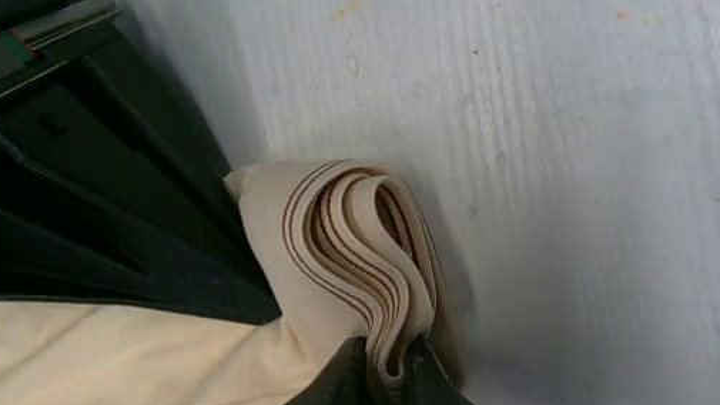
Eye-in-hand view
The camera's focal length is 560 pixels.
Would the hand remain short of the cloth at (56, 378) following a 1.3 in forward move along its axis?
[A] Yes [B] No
B
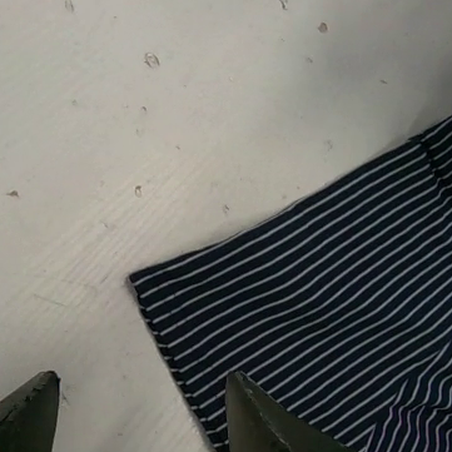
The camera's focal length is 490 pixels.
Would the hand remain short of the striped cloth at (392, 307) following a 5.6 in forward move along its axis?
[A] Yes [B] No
B
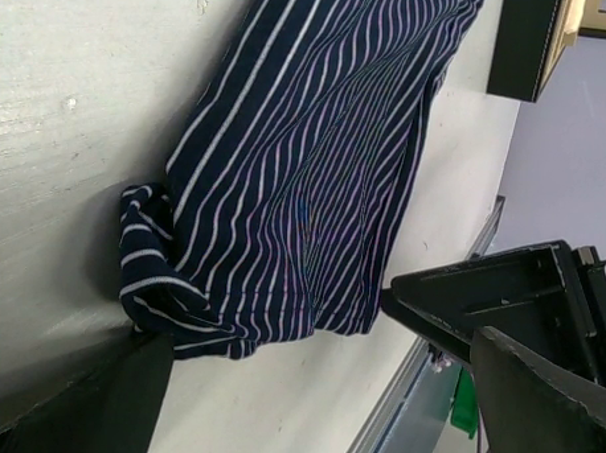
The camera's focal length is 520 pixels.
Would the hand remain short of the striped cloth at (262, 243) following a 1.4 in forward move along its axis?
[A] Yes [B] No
B
